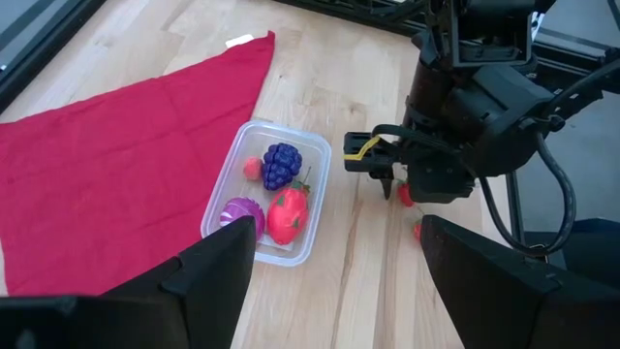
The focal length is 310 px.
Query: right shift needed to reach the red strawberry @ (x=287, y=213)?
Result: no
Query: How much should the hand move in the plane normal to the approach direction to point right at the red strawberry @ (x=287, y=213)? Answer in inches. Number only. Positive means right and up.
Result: [-2, -4]
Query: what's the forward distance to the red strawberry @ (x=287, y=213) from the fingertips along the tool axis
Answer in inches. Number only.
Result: 9
